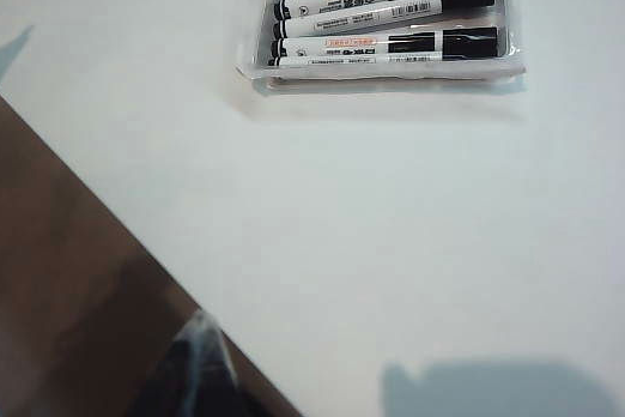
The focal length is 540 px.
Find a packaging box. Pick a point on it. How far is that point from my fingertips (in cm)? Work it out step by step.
Where the fingertips would meet: pixel (197, 341), depth ≈ 9.6 cm
Packaging box: pixel (266, 58), depth ≈ 37.2 cm
Forward = object depth − fingertip depth = 37.2 − 9.6 = 27.6 cm
Right of the fingertips ≈ 2.1 cm
Down from the fingertips ≈ -8.6 cm
Distance = √(forward² + right² + down²) = √(27.6² + 2.1² + (-8.6)²) = 29.0 cm
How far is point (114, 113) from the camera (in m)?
0.411
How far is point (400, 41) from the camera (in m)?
0.346
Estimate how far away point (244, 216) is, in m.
0.342
